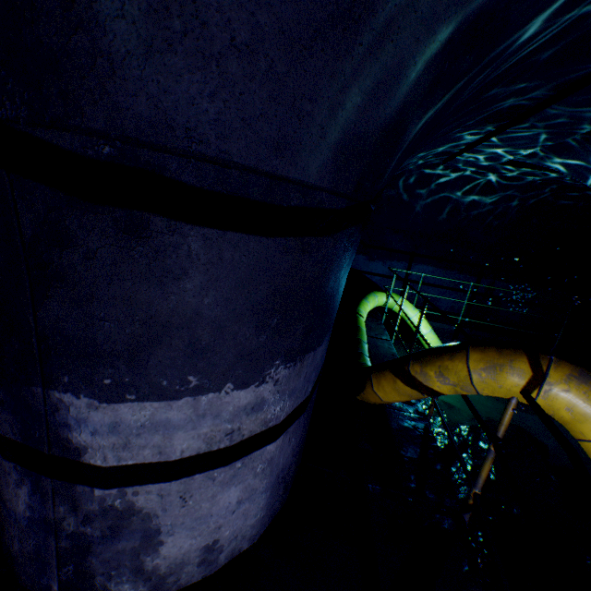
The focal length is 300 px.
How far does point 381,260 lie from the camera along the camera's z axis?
9141 millimetres

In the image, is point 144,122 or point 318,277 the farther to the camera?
point 318,277

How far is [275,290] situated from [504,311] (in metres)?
10.1

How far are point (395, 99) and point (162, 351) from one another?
4.48 feet

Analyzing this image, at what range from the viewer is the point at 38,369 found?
115 centimetres

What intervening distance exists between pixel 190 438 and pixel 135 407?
304 millimetres

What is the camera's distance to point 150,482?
1369mm

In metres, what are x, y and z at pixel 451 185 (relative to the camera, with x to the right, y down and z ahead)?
(3.95, -2.80, 7.49)

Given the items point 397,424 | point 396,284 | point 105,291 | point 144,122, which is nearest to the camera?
point 144,122

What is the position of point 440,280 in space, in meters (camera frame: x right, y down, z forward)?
(4.43, -0.47, 9.06)

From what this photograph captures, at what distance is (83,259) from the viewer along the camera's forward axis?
3.25 ft

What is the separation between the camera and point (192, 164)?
938 millimetres

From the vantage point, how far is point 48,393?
1.18 m

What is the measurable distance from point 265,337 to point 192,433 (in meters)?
0.55

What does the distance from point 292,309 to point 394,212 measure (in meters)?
8.01

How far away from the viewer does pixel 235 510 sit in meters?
1.72

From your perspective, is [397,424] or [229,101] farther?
[397,424]

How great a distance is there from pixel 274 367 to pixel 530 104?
4.41 metres

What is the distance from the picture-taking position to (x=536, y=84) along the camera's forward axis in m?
2.93

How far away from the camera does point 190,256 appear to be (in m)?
1.07

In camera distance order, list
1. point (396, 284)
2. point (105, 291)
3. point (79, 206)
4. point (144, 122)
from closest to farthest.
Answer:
point (144, 122) → point (79, 206) → point (105, 291) → point (396, 284)

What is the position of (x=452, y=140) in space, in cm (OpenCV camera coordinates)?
(259, -255, 486)

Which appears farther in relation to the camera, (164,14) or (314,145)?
(314,145)
